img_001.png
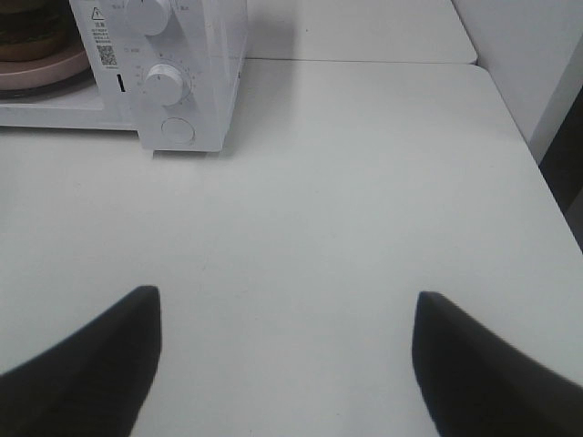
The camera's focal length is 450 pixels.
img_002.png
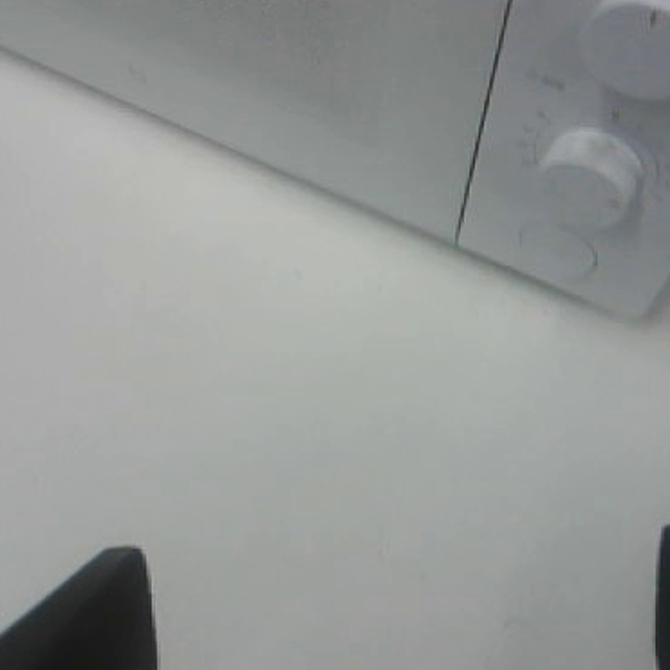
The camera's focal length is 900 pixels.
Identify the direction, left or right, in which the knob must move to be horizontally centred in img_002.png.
left
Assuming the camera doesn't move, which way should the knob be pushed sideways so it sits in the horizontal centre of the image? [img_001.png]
right
